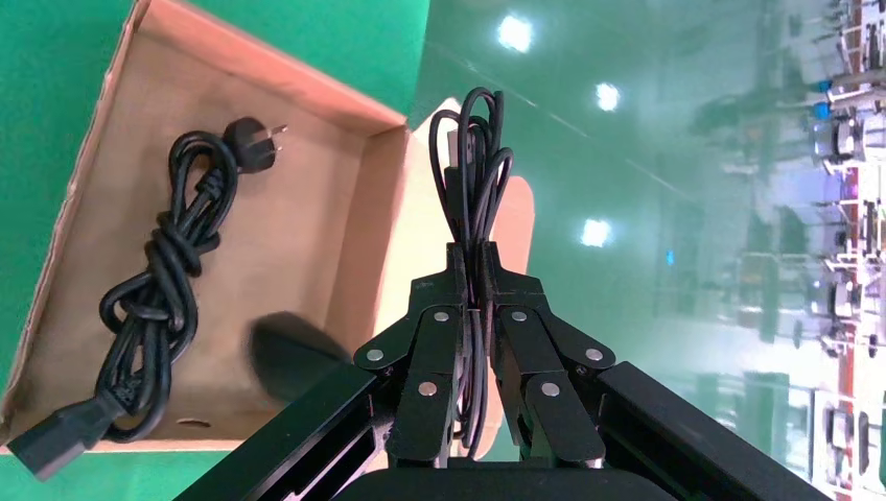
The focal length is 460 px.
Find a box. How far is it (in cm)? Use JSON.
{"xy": [333, 229], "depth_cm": 32.8}
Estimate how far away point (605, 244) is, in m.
1.635
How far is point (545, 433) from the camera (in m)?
0.077
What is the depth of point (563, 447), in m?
0.074
